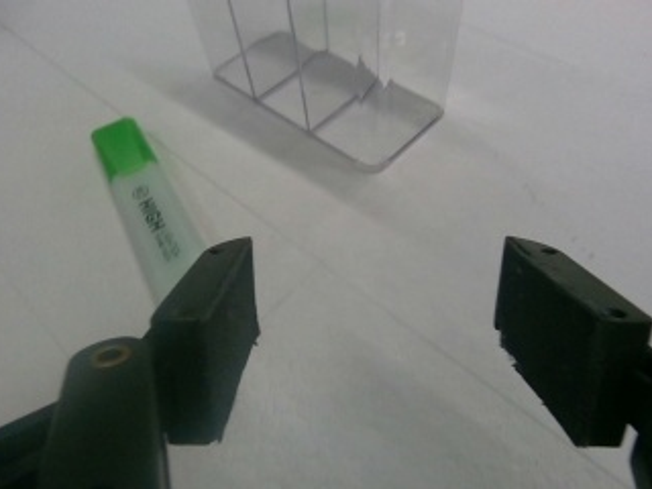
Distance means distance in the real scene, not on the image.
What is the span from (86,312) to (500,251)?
169 millimetres

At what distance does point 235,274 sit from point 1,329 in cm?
14.8

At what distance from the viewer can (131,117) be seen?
0.25 m

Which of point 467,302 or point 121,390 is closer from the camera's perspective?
point 121,390

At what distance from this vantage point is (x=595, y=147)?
0.671 feet

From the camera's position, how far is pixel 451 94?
0.23 meters

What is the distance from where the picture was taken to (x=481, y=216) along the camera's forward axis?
7.41 inches

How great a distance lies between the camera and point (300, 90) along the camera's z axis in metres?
0.22

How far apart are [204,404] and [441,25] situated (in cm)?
19.3

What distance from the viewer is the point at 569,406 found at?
75 mm

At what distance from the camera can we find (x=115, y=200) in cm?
21.1

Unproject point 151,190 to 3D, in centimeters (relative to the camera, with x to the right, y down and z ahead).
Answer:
(-7.5, -2.3, 19.4)

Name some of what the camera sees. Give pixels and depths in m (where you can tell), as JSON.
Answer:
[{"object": "highlighter", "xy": [145, 210], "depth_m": 0.187}, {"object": "organizer", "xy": [335, 76]}]

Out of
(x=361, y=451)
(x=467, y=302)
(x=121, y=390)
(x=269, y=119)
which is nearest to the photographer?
(x=121, y=390)

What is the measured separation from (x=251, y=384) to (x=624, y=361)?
0.12 metres

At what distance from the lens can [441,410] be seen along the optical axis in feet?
0.48

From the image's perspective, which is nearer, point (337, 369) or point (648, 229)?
point (337, 369)

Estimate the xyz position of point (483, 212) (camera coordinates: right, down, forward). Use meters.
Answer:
(0.068, -0.014, 0.189)
